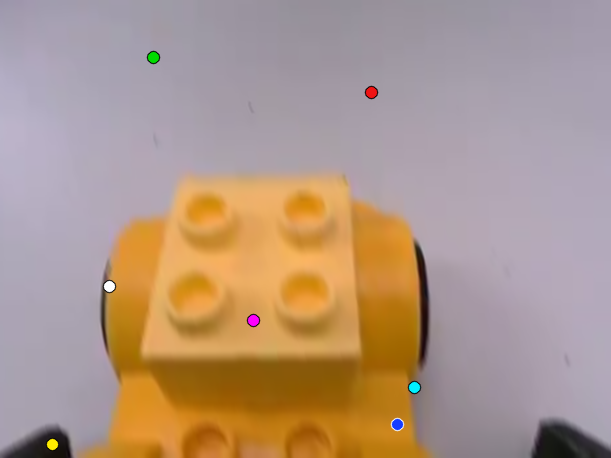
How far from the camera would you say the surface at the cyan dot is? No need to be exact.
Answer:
Close to 11 cm.
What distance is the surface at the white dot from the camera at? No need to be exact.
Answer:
Depth: 9 cm.
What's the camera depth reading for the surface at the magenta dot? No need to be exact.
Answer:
I'd estimate 7 cm.
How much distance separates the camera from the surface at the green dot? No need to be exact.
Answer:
19 cm, roughly.
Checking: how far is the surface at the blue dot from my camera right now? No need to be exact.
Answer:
The camera is 8 cm from the surface at the blue dot.
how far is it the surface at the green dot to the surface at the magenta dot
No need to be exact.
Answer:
It's about 15 cm.
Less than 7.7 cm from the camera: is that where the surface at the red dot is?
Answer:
no
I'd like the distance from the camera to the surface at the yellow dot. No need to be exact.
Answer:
The depth is 8 cm.
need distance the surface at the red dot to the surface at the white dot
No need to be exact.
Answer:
About 12 cm, straight-line.
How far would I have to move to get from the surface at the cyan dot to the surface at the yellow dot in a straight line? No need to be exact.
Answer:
7 cm or so.
